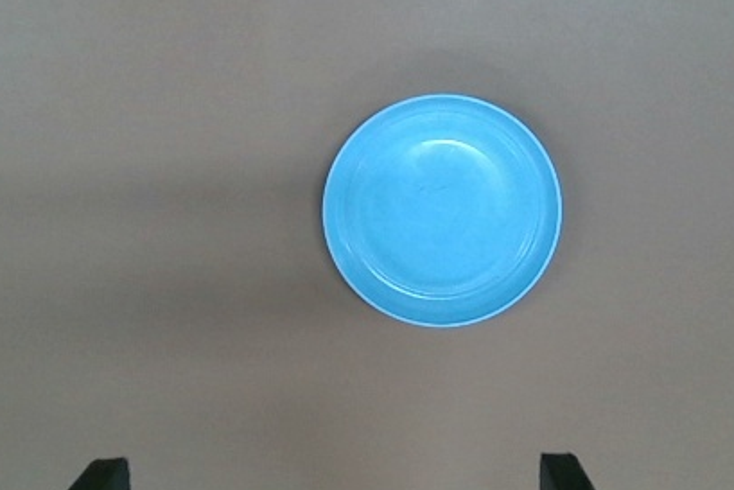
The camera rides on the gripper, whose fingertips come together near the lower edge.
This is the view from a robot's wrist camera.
### How far to the left or right of where the gripper is pointing is the blue plate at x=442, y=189?
Right 6.7 centimeters.

### How much farther forward along the gripper's pointing direction is the blue plate than the fingertips?
43.2 centimeters.

